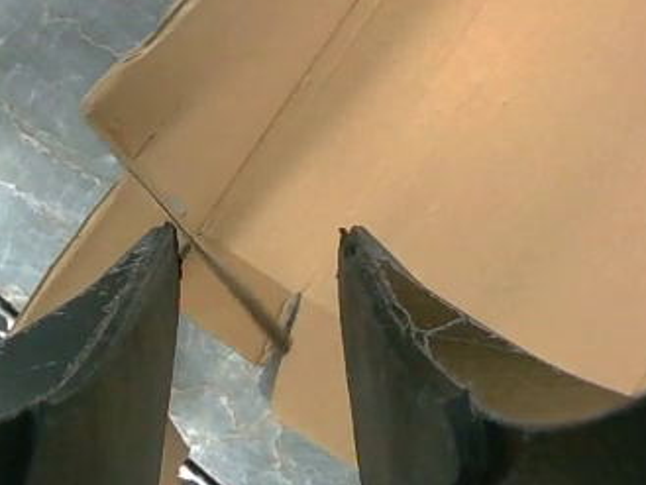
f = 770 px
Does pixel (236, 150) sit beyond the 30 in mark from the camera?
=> no
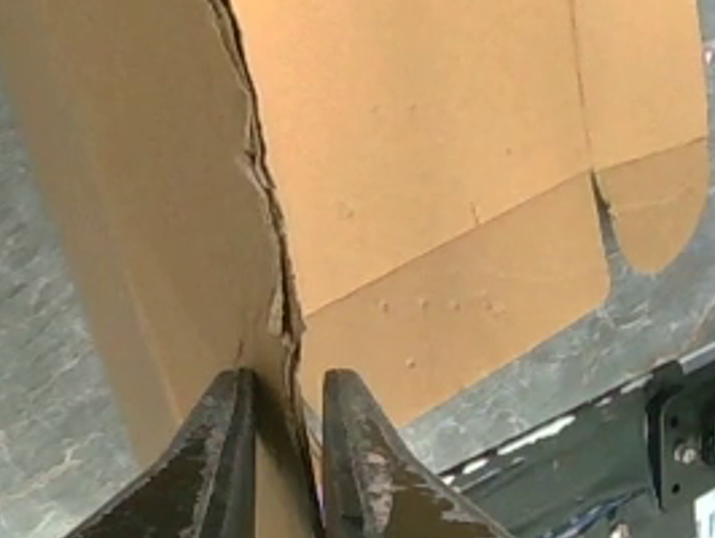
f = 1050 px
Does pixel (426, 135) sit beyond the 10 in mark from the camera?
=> yes
